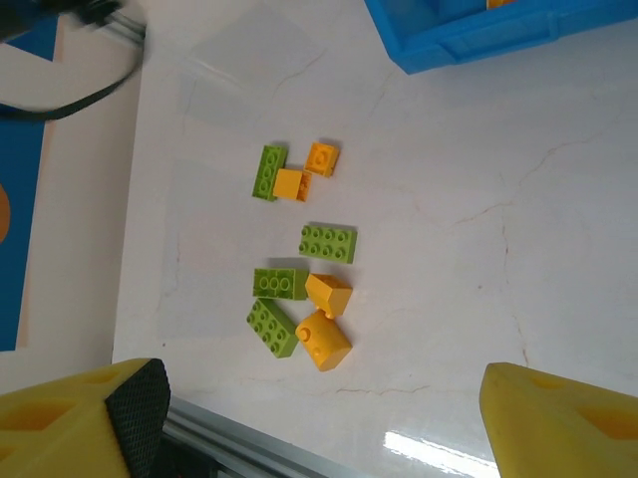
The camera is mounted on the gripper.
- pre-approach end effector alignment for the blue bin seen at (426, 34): 7.7 cm to the right and 7.8 cm up
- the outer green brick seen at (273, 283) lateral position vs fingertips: 5.0 cm to the left
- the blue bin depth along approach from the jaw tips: 25.8 cm
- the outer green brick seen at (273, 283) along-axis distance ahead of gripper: 28.2 cm
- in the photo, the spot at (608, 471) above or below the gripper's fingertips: below
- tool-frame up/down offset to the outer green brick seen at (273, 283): 15.7 cm down
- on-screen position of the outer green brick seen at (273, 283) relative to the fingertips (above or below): above
